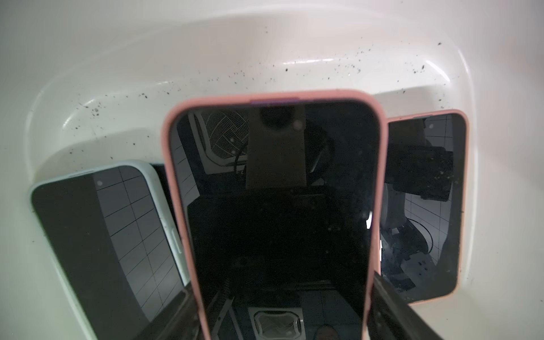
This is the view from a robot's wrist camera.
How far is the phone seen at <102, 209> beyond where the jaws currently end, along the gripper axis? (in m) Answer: Looks like 0.034 meters.
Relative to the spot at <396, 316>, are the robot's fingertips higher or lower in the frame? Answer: The robot's fingertips are higher in the frame.
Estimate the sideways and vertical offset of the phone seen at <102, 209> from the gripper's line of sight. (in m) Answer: The offset is 0.111 meters to the left and 0.013 meters up.
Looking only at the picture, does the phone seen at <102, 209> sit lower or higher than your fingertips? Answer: The phone seen at <102, 209> is higher in the picture.
